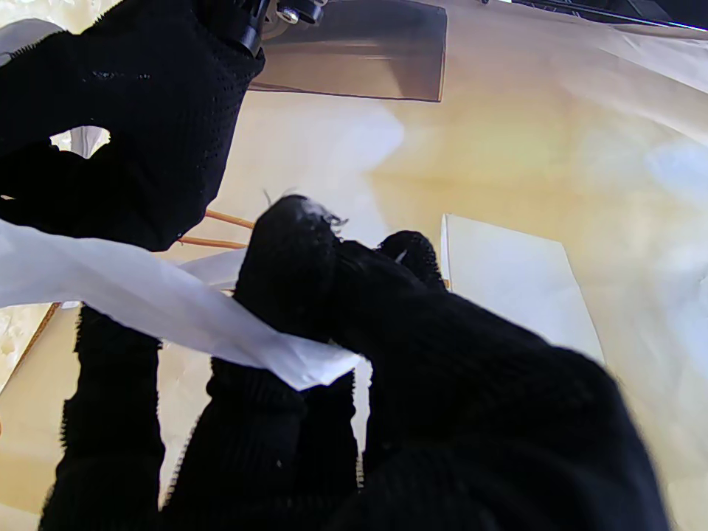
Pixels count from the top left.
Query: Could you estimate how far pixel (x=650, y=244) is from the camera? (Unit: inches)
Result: Roughly 21.8 inches.
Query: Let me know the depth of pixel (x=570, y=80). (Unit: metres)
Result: Depth: 0.709 metres.
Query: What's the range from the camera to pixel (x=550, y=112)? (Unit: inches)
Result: 25.9 inches, roughly.
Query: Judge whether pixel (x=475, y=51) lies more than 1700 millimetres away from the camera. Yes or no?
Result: no
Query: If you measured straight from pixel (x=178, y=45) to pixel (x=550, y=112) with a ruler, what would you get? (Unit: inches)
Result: It's about 26.2 inches.
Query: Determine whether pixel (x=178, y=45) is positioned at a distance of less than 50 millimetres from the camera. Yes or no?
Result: no
